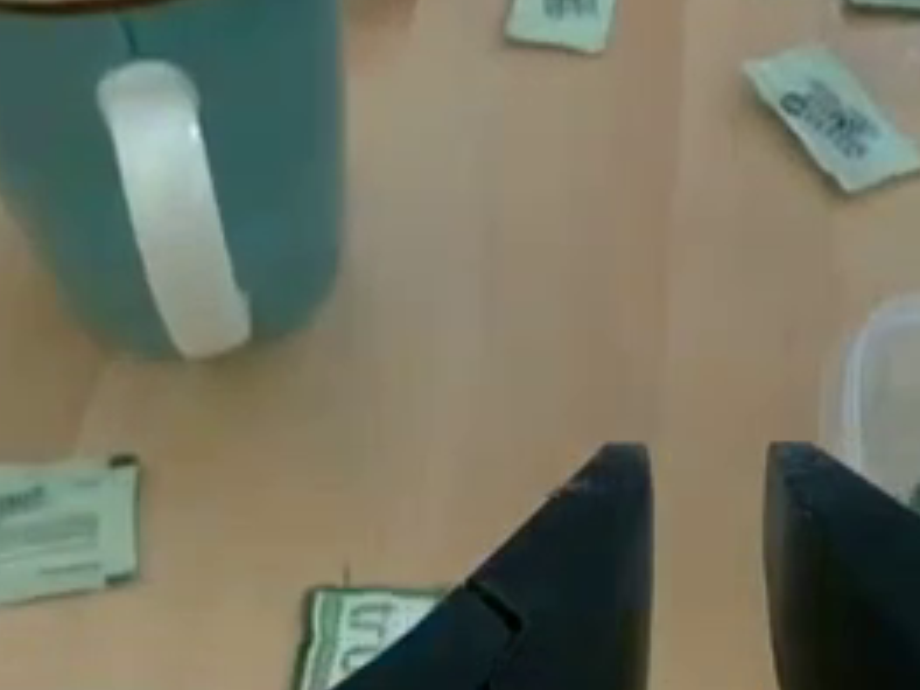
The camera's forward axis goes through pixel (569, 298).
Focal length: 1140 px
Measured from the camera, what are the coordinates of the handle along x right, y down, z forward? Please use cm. (-7.5, -3.4, 20.3)
